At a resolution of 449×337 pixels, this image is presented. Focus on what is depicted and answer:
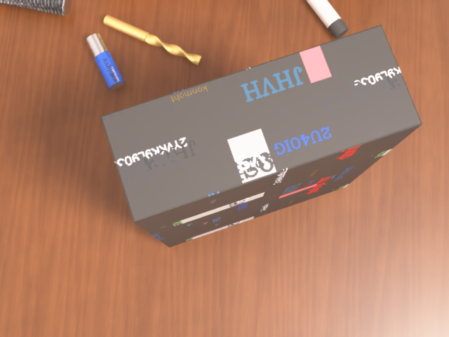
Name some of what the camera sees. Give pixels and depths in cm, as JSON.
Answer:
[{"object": "box", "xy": [260, 137], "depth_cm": 32.8}, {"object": "battery", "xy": [104, 61], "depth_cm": 54.7}]

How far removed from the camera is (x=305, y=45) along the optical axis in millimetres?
565

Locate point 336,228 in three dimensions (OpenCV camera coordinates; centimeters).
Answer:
(9.5, 5.1, 53.5)

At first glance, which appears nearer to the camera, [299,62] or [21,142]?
[299,62]

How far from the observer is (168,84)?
55.8 cm

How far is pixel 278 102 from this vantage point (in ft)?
1.087

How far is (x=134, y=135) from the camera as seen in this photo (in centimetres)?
32.8

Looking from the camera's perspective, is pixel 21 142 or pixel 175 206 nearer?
pixel 175 206

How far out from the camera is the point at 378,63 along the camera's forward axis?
1.100ft

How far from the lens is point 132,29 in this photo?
1.831 ft

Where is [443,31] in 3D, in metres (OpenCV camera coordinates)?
(0.197, -0.124, 0.568)

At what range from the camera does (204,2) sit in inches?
22.54

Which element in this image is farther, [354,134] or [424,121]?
[424,121]

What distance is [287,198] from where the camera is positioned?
1.533 feet

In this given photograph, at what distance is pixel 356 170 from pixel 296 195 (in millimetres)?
52

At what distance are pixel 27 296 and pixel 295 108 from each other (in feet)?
1.022

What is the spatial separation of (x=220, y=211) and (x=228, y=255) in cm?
13.4

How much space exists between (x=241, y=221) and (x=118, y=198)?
108 mm
